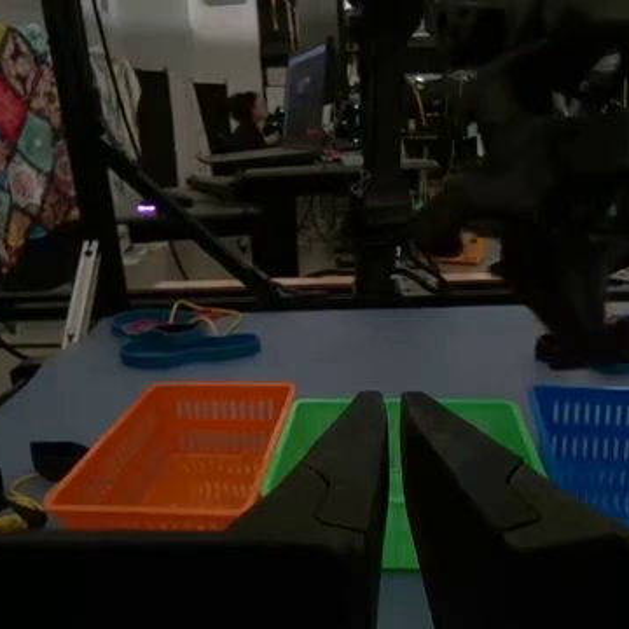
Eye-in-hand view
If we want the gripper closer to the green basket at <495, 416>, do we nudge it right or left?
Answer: Right.
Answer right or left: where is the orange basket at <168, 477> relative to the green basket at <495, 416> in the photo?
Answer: Left.
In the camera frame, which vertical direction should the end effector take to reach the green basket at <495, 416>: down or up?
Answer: Down.
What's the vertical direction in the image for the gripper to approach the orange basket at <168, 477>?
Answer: Down.
